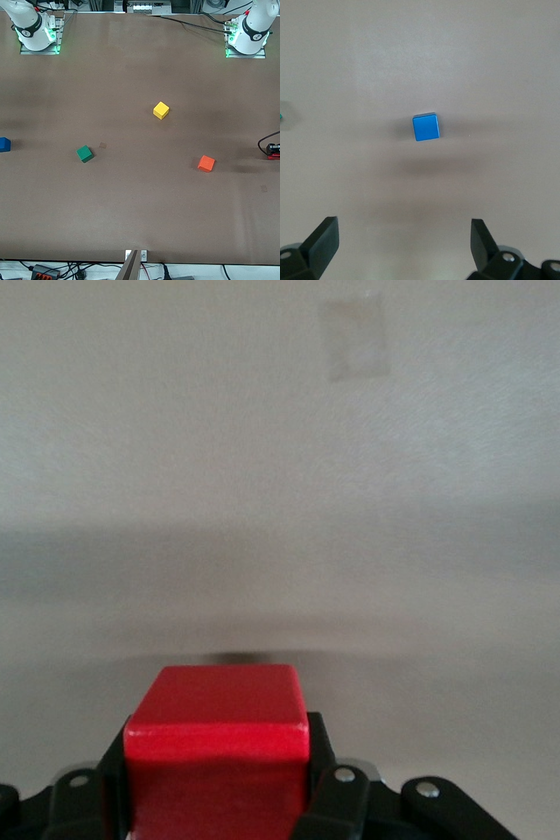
Who's closer to the camera, the point at column 385, row 554 or the block at column 217, row 729?
1) the block at column 217, row 729
2) the point at column 385, row 554
Answer: 1
How far away from the viewer does the point at column 359, row 313 sit?
1) 16.9 cm
2) 8.4 cm
Answer: 1
Check which of the point at column 347, row 730 and the point at column 134, row 820 is farther from the camera.
1) the point at column 134, row 820
2) the point at column 347, row 730
Answer: 2
Is it the point at column 314, row 697 or the point at column 287, row 742 that's farther from the camera?
1) the point at column 314, row 697
2) the point at column 287, row 742
Answer: 1
Is the point at column 419, row 593 out past 14 cm from the camera?
1) No
2) Yes
Answer: 2
What is the distance between the block at column 217, row 729 and the point at column 419, row 593, measured point to point?
1) 10.4 cm
2) 5.1 cm
3) 43.0 cm
4) 21.1 cm
Answer: 1
Next, the distance between the point at column 134, row 820 and the point at column 385, row 554.
1) 12.7 cm
2) 6.9 cm
3) 23.4 cm
4) 43.1 cm
Answer: 1
